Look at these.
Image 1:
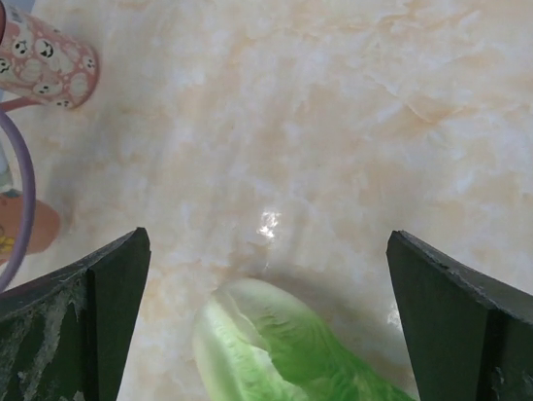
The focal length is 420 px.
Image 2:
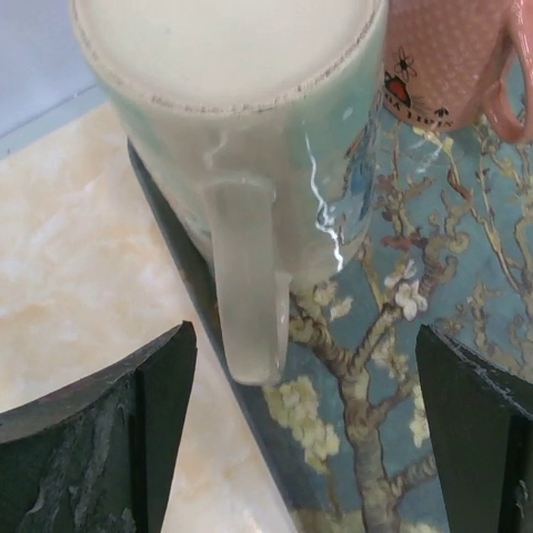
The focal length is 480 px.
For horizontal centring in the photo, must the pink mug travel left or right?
Left
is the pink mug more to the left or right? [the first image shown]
Left
